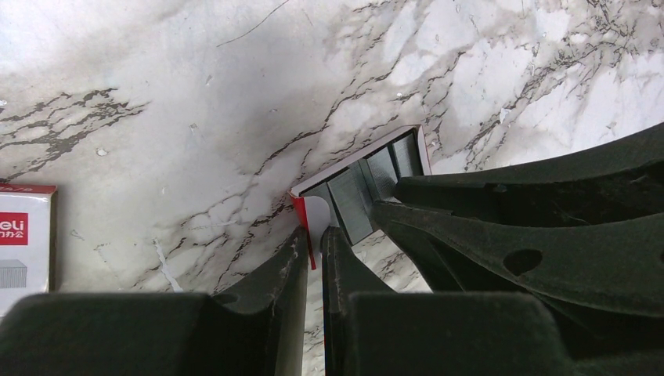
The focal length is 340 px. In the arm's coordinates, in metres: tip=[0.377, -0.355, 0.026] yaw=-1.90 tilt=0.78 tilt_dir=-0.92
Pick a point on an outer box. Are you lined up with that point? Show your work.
Outer box: at (26, 200)
Going straight down, the gripper lands at: (309, 228)
Gap right in the image ≈ -0.094 m
Gap up in the image ≈ 0.029 m
Image right, in the arm's axes = (cos(yaw), sin(yaw)) = (cos(-1.90), sin(-1.90)) = (-0.323, -0.946)
Image up, in the arm's axes = (-sin(yaw), cos(yaw)) = (0.946, -0.323)
Move = gap right · image right + gap up · image up = -0.094 · (-0.323, -0.946) + 0.029 · (0.946, -0.323) = (0.058, 0.080) m
New position = tip + move = (0.377, -0.355) + (0.058, 0.080) = (0.435, -0.275) m
Length of the move = √(0.058² + 0.080²) = 0.099 m
Lined up (within 0.02 m)? 0.099 ≥ 0.02, so no
